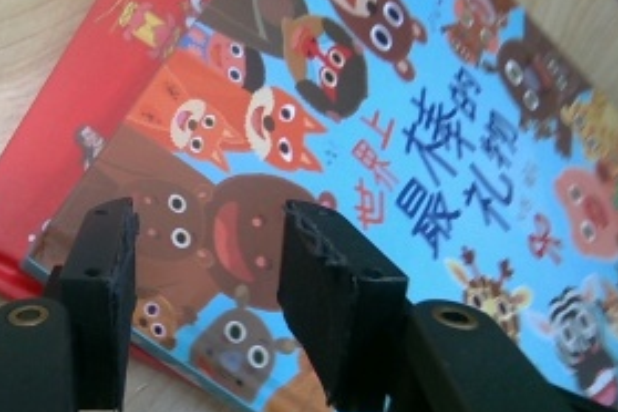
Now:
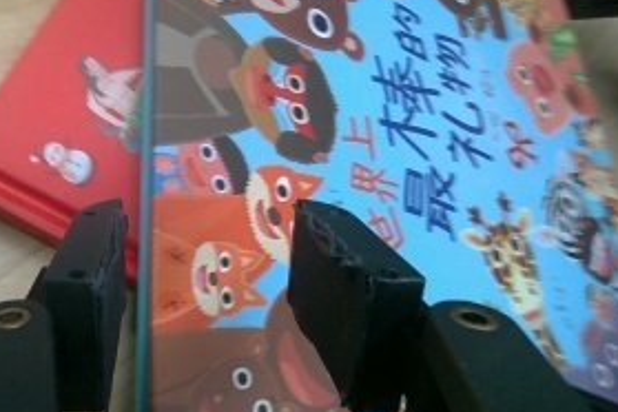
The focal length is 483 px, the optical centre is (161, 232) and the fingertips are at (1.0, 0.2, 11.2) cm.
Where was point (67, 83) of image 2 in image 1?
[63, 155]
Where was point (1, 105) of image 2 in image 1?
out of view
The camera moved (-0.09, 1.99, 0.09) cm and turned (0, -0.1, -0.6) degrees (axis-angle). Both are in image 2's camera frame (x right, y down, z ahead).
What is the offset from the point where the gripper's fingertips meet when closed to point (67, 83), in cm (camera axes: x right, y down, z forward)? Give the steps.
In image 1: (63, 155)
Lens distortion: small
Corrected for the turn = (63, 155) rotated by (0, 0.1, 0.6) degrees = (65, 154)
Disparity in y = 154 - 83 = 71 px
Pixels from centre = 154 - 232 = -78 px
Depth = (focal length * move down - pixels from centre * move ahead) / disparity = (483 * 1.99 - (-78) * 0.09) / 71 = (961.17 - (-7.02)) / 71 = 968.19 / 71 = 13.6 cm
Right of the camera = (x - centre x) * depth / focal length = (67 - 161) * 13.6 / 483 = -2.6 cm
Down from the camera = (y - centre y) * depth / focal length = (83 - 232) * 13.6 / 483 = -4.2 cm
From the fingertips = (right, down, depth) - fingertips = (-2.6, -4.2, 13.6) - (1.0, 0.2, 11.2) = (-3.6, -4.4, 2.4) cm
Would the fingertips close on that exact spot? no
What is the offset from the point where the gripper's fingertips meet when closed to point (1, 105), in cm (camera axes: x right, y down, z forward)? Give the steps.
In image 1: out of view, so can't triangulate
Depth ≈ 12.4 cm
Right of the camera = (x - centre x) * depth / focal length = (1 - 161) * 12.4 / 483 = -4.1 cm
Down from the camera = (y - centre y) * depth / focal length = (105 - 232) * 12.4 / 483 = -3.3 cm
From the fingertips = (right, down, depth) - fingertips = (-4.1, -3.3, 12.4) - (1.0, 0.2, 11.2) = (-5.1, -3.5, 1.2) cm
Would the fingertips close on that exact spot? no
